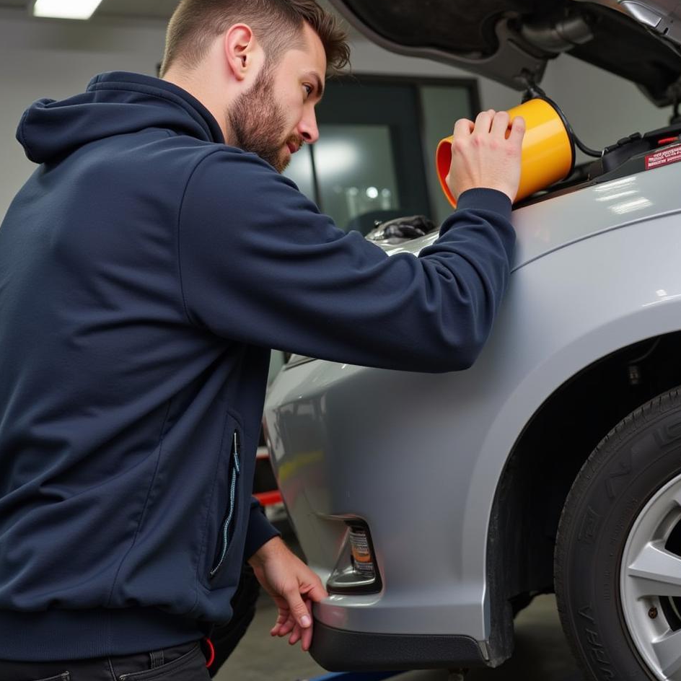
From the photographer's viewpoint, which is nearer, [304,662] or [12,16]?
[304,662]

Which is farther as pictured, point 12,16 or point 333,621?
point 12,16

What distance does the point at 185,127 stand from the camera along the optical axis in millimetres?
1332

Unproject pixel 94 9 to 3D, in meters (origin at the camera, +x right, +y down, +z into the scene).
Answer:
(-1.78, -2.39, 6.60)

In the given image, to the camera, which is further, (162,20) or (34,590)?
(162,20)

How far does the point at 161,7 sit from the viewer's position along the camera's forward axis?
23.9 ft

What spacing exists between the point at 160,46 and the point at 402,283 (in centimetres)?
690

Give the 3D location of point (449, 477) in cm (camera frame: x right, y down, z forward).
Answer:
(18, 23, 152)

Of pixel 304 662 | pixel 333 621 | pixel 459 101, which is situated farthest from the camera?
pixel 459 101

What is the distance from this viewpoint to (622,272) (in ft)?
4.39

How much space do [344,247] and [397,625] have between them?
76 centimetres

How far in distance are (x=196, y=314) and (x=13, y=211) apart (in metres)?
0.39

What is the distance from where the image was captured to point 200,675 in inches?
51.3

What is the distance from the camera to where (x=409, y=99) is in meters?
8.72

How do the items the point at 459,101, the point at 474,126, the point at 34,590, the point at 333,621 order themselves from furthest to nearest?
1. the point at 459,101
2. the point at 333,621
3. the point at 474,126
4. the point at 34,590

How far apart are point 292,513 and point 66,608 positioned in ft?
2.66

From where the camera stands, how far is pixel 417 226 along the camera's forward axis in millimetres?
2055

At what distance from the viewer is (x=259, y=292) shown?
1210 mm

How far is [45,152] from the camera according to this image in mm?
1338

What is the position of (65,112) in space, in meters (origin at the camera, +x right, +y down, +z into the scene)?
(-0.40, -0.33, 1.32)

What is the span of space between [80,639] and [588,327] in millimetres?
830

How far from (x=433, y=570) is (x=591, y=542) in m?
0.30

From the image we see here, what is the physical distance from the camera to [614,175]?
1456mm
